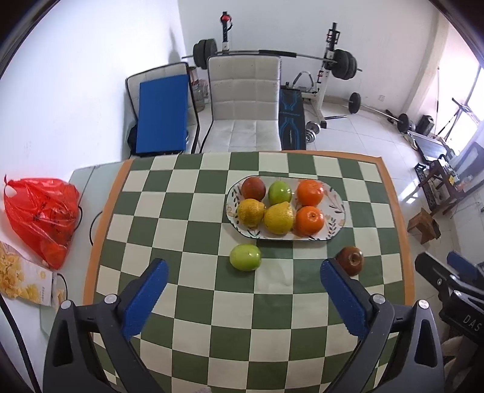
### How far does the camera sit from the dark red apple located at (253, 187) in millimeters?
Close to 393 mm.

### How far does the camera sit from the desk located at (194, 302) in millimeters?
Close to 334 mm.

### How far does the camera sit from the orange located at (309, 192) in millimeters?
Close to 390 mm.

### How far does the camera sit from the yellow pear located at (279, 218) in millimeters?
Close to 351 mm.

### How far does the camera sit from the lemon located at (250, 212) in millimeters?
Close to 362 mm.

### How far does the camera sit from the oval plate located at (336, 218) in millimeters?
Close to 397 mm.

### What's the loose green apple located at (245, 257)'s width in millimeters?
roughly 60 mm

